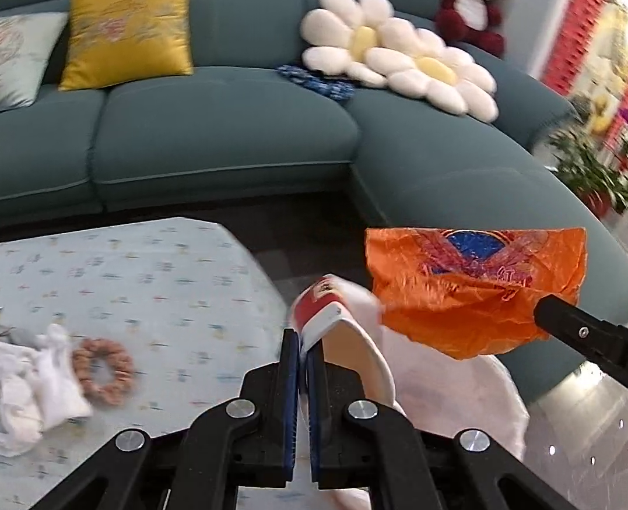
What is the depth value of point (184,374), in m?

0.336 m.

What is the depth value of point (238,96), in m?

0.889 m.

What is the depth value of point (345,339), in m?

0.122 m.

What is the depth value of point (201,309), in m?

0.395 m.

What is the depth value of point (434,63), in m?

1.193 m.

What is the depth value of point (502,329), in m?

0.171 m.

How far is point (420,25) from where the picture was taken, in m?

1.346 m.

